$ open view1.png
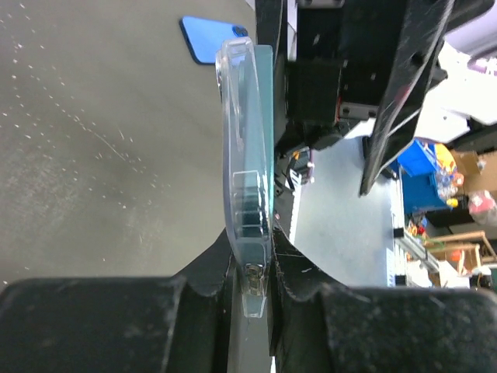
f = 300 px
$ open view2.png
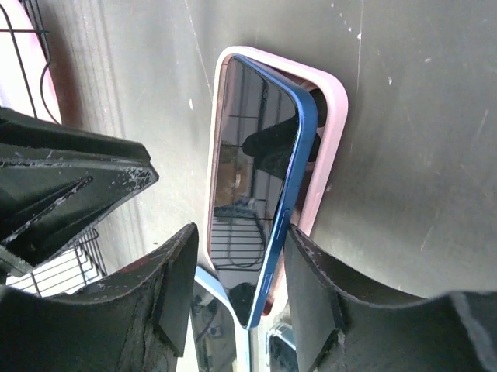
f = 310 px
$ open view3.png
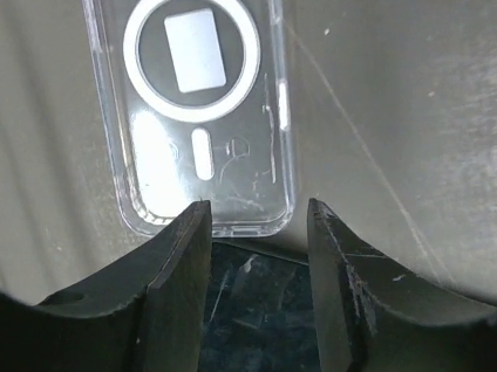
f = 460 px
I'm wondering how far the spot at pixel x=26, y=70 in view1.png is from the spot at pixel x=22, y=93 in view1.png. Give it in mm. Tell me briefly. About 23 mm, straight-line.
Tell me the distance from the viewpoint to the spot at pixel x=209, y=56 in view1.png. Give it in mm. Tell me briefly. Estimated at 449 mm.
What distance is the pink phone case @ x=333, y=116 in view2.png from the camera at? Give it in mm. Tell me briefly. I'd estimate 118 mm.
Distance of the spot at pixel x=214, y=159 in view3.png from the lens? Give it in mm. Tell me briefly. The spot at pixel x=214, y=159 in view3.png sits about 193 mm away.
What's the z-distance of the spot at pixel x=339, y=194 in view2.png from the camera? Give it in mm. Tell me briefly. 140 mm from the camera.
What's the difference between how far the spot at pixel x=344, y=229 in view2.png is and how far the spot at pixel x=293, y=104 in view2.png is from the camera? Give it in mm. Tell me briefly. About 25 mm.
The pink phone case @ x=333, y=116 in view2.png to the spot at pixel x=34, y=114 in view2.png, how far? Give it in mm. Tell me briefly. ~367 mm
